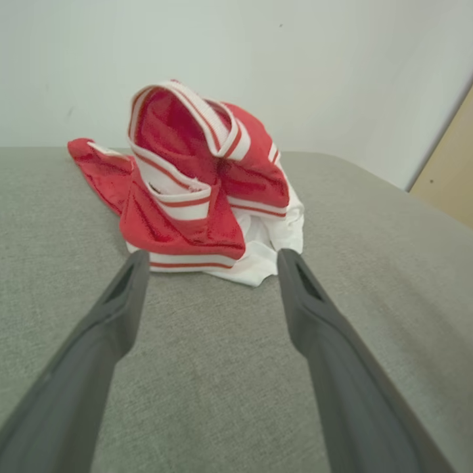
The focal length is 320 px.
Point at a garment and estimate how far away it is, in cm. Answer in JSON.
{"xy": [205, 202], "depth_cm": 20.1}
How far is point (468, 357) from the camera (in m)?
0.235
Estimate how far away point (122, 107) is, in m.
0.549
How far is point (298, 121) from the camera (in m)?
0.771
